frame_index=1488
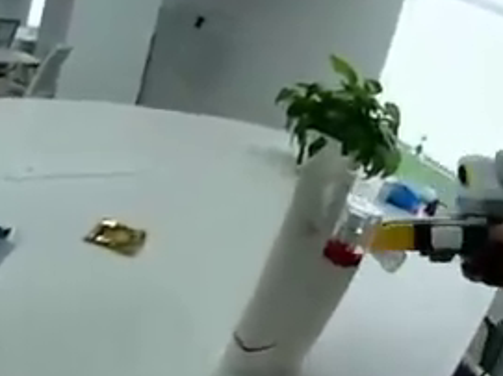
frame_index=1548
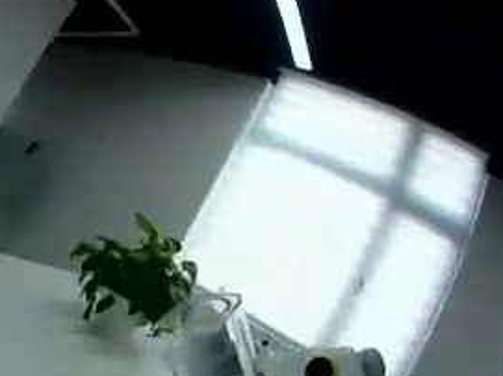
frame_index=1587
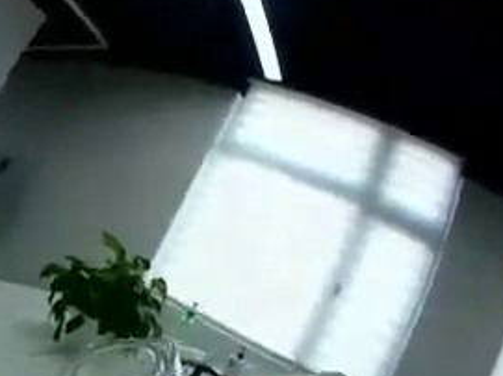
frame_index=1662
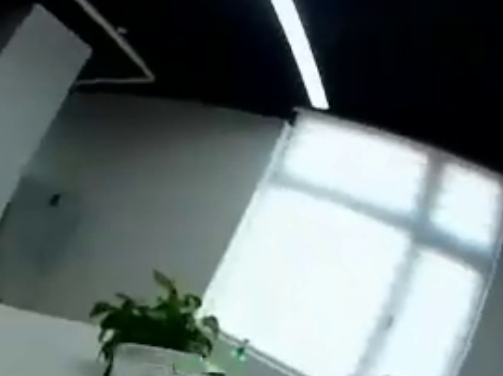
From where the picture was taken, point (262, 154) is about 9.9 feet away.
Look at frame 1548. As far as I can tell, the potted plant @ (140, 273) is 3.3 feet from the camera.
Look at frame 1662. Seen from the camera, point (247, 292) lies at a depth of 8.6 feet.
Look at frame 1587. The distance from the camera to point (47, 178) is 9.9 feet.
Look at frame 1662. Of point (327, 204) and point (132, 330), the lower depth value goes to point (132, 330).
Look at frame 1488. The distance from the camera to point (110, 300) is 1.1 feet.
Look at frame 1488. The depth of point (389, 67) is 8.4 feet.
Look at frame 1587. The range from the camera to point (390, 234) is 8.3 feet.
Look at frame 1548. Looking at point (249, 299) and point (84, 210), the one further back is point (84, 210).
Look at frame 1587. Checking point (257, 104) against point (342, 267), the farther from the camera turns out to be point (257, 104).
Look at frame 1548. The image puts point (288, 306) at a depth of 8.1 feet.
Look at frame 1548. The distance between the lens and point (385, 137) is 9.0 feet.
